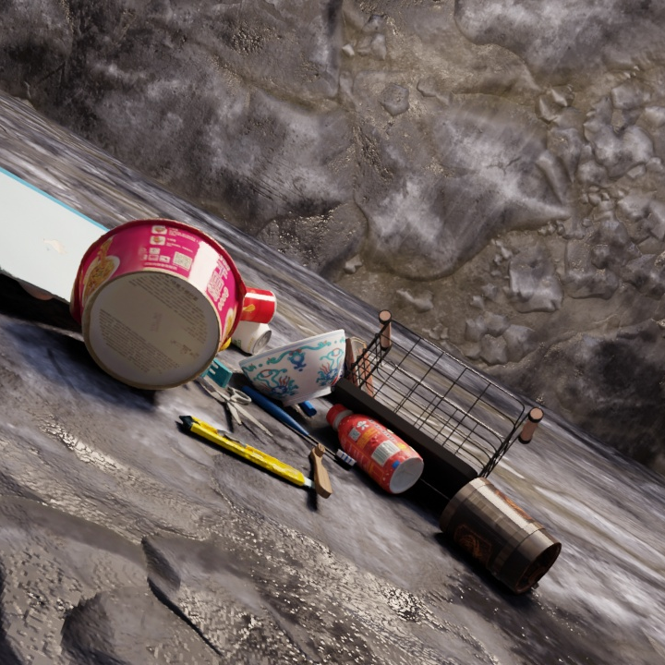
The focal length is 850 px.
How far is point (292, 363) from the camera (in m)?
1.073
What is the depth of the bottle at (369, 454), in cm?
105.0
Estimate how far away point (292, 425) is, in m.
1.031
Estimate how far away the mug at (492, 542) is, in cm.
96.3
